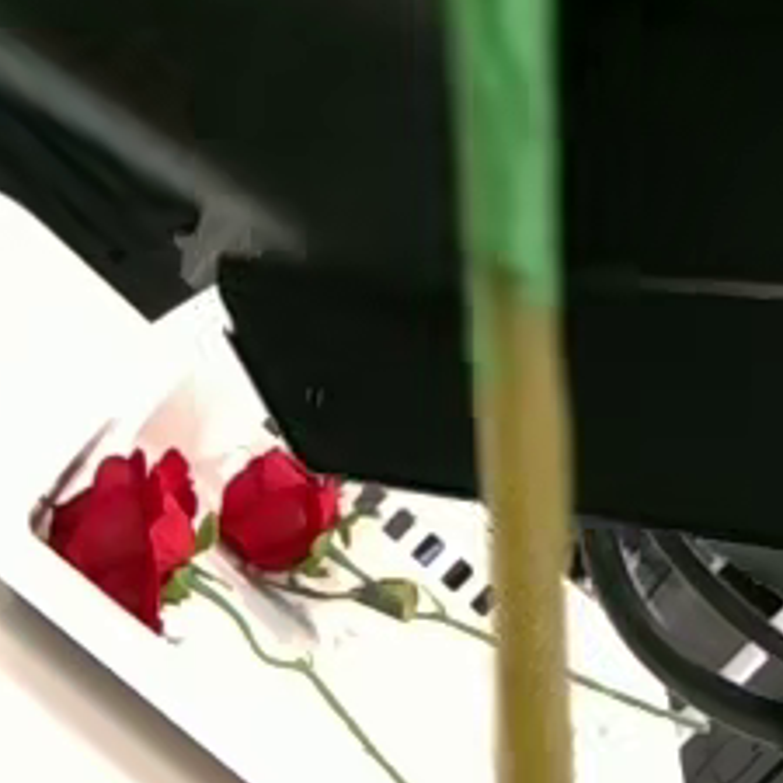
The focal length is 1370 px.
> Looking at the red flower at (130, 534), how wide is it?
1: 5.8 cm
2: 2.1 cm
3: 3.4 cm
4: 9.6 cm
1
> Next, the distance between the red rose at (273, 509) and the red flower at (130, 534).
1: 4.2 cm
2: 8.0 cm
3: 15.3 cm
3
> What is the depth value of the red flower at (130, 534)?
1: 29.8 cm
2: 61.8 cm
2
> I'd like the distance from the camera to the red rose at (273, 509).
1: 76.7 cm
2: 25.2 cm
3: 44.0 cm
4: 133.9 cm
1
